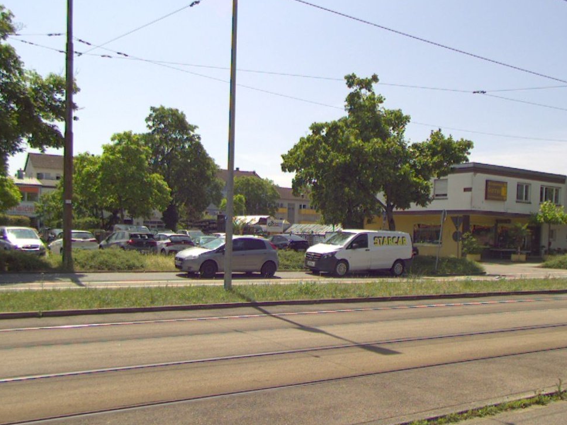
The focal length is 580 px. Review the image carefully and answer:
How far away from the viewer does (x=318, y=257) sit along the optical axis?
2353 cm

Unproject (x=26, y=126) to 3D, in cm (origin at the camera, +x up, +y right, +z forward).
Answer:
(296, -930, 2070)

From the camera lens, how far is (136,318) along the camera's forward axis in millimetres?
9337

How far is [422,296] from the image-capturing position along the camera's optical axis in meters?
14.3

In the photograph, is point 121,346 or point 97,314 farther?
point 97,314

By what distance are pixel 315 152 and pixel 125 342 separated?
22340 mm

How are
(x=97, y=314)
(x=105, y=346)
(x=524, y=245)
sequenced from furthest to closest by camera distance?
(x=524, y=245) > (x=97, y=314) > (x=105, y=346)

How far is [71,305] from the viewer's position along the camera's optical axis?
987cm

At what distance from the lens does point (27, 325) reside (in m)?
8.44

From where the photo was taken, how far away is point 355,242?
24.2m

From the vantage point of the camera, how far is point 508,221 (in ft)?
162

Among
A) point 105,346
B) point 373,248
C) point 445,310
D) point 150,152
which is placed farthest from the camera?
point 150,152

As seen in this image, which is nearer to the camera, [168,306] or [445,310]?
[168,306]

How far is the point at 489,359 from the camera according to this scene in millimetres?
7202

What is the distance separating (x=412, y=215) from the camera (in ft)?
165

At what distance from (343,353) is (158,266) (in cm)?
1504

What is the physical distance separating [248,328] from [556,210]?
41.7m

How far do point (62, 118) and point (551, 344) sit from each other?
17.6 m

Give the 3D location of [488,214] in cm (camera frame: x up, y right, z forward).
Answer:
(-23, 1663, 4781)

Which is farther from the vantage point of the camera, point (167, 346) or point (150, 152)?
point (150, 152)

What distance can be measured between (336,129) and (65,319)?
67.1 ft

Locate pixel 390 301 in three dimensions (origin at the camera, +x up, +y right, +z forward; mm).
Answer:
(-1964, 2449, 13217)

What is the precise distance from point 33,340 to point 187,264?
42.3 feet
